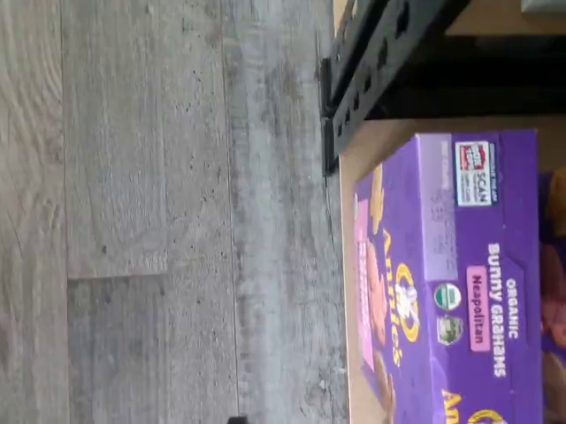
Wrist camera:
<question>Tell me how far into the scene the pale board at (376,141) sits, measured from the camera. Use m.</question>
<answer>0.409 m.</answer>
<question>For this image, determine the depth of the box at (442,283). Use m.</question>
<answer>0.203 m.</answer>
<question>how far away is the box at (442,283) from the pale board at (376,141)
Use m.</question>
<answer>0.223 m.</answer>
<question>I need to know if the surface at (389,107) is closer than 0.17 m to the camera. (yes/no)</question>
<answer>No.</answer>
